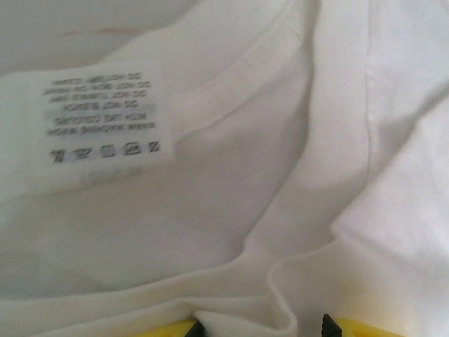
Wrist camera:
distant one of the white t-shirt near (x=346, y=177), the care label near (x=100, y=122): The white t-shirt.
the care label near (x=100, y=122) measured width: 3 cm.
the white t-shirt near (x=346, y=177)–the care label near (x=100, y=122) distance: 8 cm.
